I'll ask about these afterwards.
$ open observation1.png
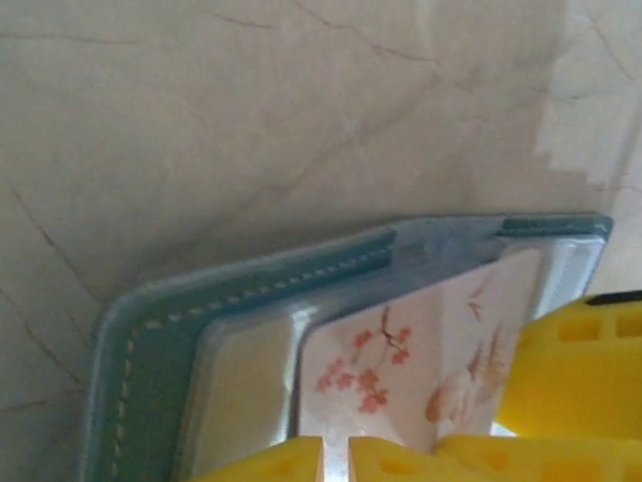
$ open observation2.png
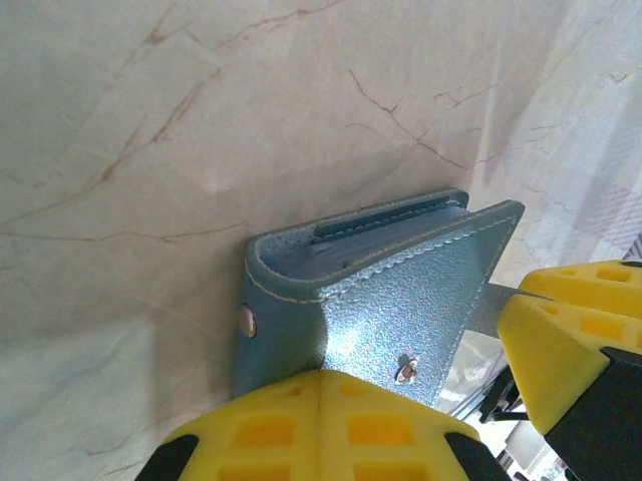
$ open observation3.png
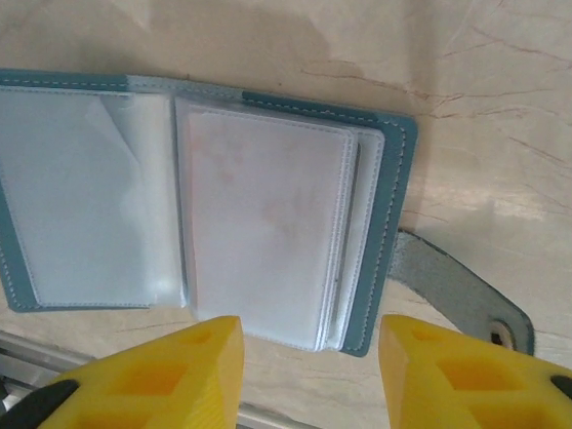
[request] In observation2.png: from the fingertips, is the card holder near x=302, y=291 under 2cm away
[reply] no
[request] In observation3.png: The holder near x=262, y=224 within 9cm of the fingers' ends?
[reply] yes
